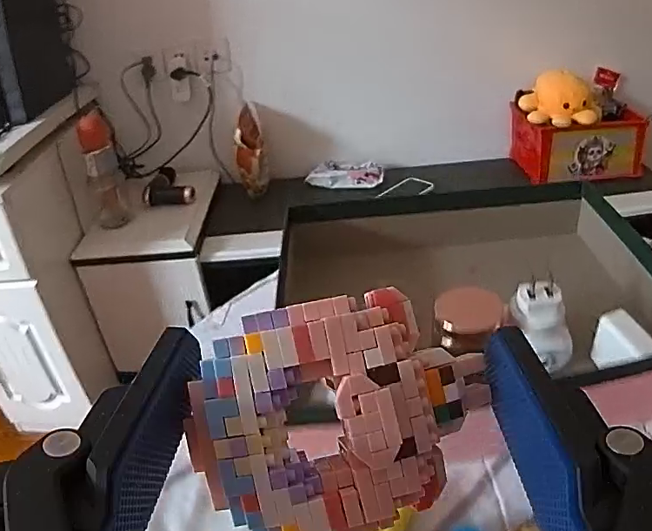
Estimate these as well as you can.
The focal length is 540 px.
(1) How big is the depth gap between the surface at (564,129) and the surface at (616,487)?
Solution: 1068 mm.
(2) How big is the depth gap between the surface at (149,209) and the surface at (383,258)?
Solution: 752 mm.
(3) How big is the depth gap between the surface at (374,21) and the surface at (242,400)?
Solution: 1100 mm.
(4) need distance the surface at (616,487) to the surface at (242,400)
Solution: 65 mm.
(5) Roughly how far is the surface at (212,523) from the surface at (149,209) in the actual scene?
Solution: 1055 mm.
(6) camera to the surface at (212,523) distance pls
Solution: 267 mm.
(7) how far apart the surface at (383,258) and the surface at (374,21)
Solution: 930 mm.
